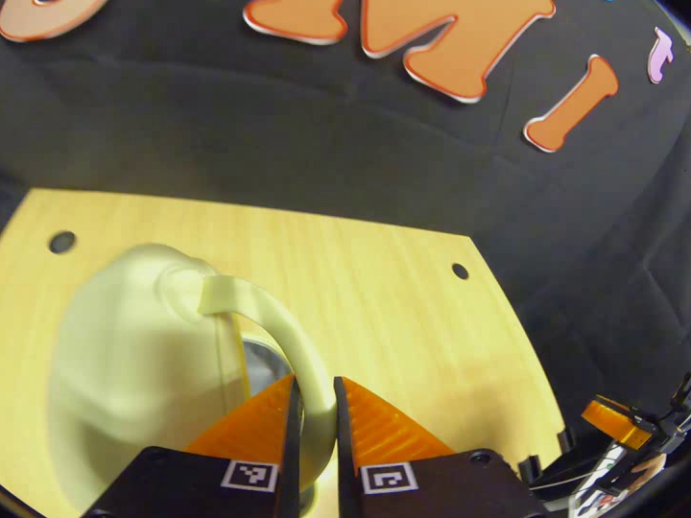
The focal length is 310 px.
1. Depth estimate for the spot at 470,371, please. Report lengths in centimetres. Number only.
42.4
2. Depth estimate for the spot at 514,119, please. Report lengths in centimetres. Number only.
43.7
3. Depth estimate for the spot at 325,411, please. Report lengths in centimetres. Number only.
11.0
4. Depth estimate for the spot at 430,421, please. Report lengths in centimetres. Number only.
35.3
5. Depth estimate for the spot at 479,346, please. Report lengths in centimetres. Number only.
46.6
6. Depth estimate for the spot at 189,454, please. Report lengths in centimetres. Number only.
5.9
